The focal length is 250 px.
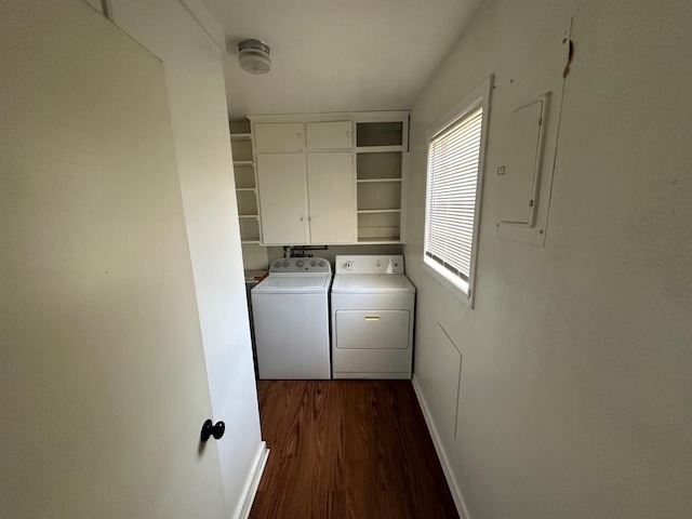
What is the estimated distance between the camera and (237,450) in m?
1.26

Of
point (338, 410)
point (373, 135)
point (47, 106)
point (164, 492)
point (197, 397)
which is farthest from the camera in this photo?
point (373, 135)

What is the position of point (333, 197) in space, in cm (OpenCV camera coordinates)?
(-12, -60, 245)

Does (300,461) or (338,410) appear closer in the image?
(300,461)

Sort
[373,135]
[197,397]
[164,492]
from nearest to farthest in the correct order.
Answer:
[164,492] < [197,397] < [373,135]

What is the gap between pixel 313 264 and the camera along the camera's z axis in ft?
9.00

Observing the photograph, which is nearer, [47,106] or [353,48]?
[47,106]

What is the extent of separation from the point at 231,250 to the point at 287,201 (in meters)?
1.32

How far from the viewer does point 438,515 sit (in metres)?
1.33

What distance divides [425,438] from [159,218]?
6.68 feet

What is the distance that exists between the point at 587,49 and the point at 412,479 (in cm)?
203

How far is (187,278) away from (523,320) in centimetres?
107

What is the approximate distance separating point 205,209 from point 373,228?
77.7 inches

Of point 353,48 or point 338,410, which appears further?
point 338,410

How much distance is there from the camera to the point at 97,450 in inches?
18.7

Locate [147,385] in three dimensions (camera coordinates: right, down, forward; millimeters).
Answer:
(-476, 302, 607)

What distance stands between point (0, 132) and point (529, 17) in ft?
4.13

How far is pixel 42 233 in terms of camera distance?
0.40 meters

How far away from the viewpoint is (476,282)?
1130 mm

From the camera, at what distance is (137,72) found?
0.61m

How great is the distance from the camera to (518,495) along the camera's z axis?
84cm

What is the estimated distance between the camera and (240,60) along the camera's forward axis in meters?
1.28

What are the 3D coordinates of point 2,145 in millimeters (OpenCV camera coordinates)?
(-491, -163, 362)
